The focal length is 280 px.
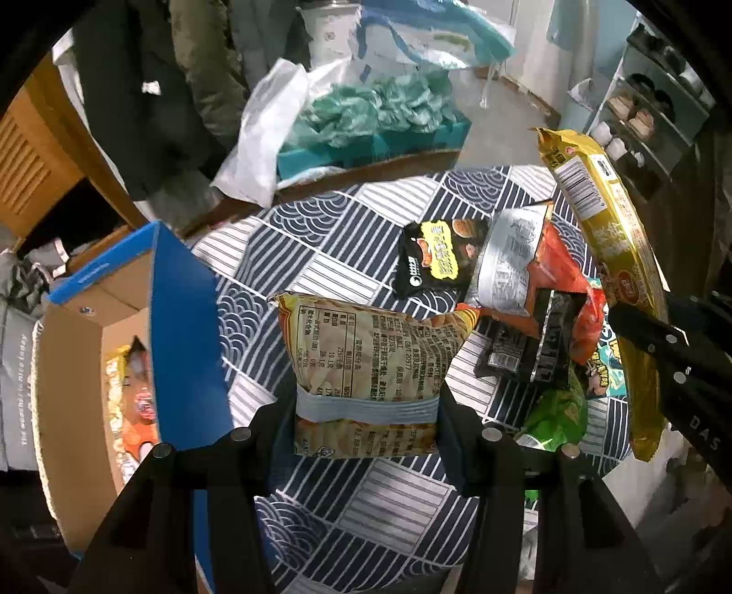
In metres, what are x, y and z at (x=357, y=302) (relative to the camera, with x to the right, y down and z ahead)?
(-0.006, -0.005, 0.266)

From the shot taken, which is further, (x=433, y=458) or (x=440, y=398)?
(x=433, y=458)

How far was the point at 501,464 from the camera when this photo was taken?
0.06 meters

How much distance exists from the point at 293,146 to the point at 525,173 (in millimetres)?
330

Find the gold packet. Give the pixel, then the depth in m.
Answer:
[600,256], 0.117 m

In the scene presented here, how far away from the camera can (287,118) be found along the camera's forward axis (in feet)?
1.12

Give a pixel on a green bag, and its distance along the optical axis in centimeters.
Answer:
[558,411], 17.4 centimeters

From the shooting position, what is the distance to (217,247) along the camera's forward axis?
0.935ft

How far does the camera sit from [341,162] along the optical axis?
394 mm

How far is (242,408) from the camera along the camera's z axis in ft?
0.74

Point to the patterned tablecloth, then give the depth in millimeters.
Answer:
[320, 238], 286 millimeters

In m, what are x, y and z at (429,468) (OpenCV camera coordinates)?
(0.056, 0.139, 0.208)

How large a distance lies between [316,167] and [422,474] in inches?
16.32

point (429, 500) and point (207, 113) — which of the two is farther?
point (207, 113)

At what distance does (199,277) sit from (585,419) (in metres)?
0.38

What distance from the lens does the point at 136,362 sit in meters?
0.17

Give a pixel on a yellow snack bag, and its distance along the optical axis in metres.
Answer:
(366, 357), 0.090 metres

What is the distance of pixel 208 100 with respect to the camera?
286mm

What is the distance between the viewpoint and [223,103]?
0.995 feet

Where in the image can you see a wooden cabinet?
[37,156]

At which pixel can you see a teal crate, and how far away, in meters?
[375,142], 0.376 meters

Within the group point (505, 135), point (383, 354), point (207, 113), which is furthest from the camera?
point (505, 135)

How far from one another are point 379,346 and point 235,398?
7.77 inches
